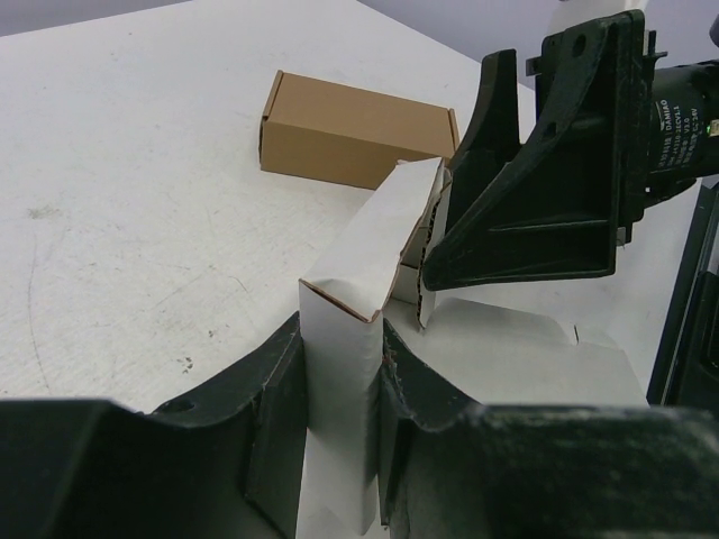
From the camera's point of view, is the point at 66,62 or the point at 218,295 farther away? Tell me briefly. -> I'd go with the point at 66,62.
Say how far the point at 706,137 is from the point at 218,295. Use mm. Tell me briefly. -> Roughly 293 mm in a straight line.
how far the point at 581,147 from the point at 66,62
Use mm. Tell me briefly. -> About 518 mm, straight-line.
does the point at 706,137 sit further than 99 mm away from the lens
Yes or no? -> yes
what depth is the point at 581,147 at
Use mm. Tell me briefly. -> Its depth is about 183 mm.
